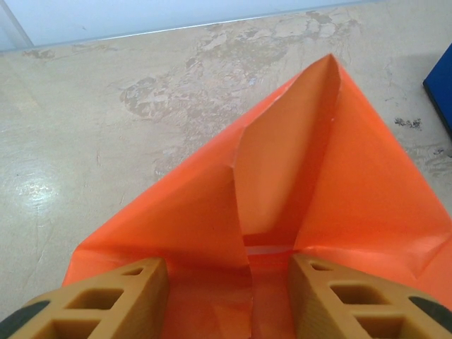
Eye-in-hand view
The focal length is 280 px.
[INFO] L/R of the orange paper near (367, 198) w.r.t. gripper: right
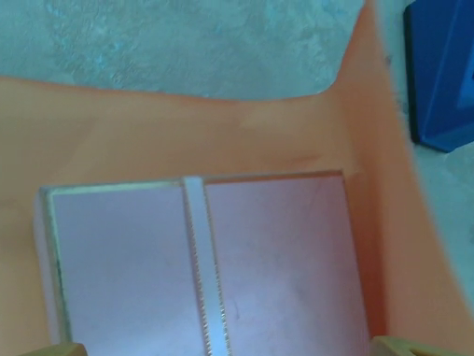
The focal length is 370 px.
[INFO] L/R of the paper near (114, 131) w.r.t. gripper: left
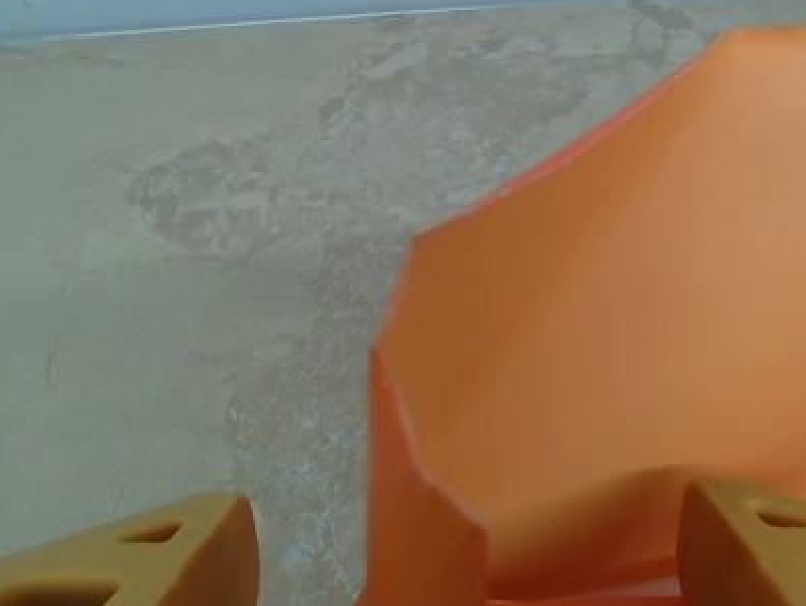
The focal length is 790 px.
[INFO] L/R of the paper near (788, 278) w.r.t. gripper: right
